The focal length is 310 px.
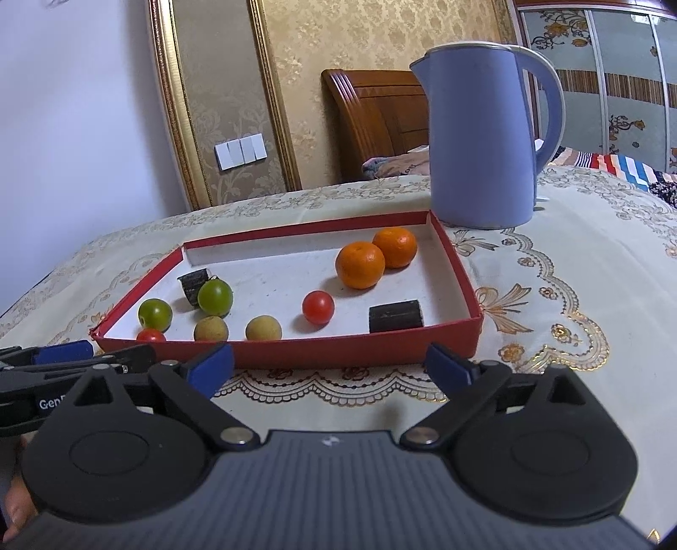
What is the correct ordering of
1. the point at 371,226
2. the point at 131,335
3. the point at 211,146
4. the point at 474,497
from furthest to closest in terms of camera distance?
the point at 211,146
the point at 371,226
the point at 131,335
the point at 474,497

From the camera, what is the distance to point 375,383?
7.46 inches

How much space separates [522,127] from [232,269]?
0.40 m

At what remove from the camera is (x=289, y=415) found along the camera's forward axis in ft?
0.59

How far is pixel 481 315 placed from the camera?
0.567ft

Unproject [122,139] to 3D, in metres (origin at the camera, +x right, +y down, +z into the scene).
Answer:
(-0.690, -0.429, 0.826)

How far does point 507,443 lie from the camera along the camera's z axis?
0.05 meters

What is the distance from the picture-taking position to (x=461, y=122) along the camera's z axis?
32.4 centimetres

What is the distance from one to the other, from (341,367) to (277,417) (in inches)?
2.14

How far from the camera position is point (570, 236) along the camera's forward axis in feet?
0.97

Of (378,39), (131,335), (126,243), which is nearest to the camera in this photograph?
(131,335)

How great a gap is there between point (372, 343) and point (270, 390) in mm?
77

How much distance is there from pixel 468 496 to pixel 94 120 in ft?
3.88

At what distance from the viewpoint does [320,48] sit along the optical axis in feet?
3.61

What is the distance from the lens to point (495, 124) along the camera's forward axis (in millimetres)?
306

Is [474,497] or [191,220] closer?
[474,497]

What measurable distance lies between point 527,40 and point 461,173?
144.66 inches

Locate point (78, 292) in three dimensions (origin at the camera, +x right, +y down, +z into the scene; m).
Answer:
(-0.436, 0.043, 0.419)

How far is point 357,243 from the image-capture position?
28.0cm

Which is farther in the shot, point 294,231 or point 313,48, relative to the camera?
point 313,48

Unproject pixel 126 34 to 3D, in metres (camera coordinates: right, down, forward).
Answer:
(-0.704, -0.811, 0.689)

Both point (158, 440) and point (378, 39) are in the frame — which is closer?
point (158, 440)

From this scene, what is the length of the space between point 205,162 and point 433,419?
105.5 centimetres
